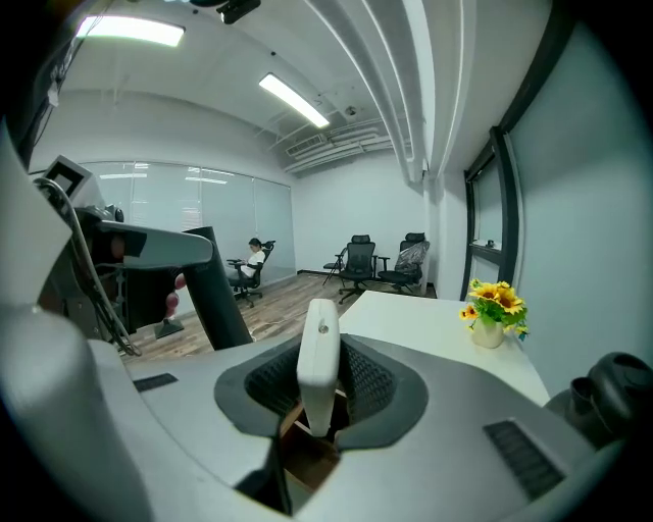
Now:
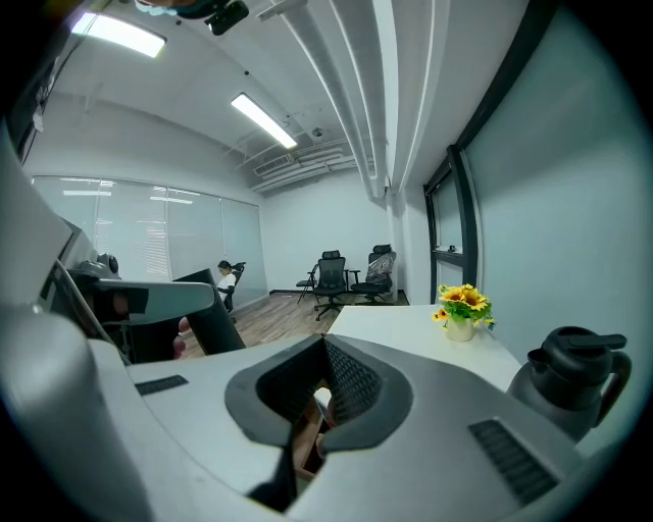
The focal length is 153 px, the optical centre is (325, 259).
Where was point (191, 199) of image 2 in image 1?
[224, 179]
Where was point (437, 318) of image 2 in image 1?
[464, 316]
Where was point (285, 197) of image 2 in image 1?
[317, 178]
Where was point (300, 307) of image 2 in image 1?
[325, 289]
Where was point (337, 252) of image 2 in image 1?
[367, 237]
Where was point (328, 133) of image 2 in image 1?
[362, 111]
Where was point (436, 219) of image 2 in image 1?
[475, 209]
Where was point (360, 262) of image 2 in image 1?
[390, 249]
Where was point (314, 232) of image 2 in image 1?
[345, 215]
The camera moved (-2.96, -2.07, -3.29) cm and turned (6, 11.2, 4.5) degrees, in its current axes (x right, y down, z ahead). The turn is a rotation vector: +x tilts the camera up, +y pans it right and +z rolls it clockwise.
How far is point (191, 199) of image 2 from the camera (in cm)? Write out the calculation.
Match in image 1: (224, 179)
Lens distortion: too large to triangulate
Depth ≈ 214.4 cm
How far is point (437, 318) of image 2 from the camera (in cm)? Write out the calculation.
Match in image 1: (464, 316)
Lens distortion: too large to triangulate
Depth ≈ 41.6 cm
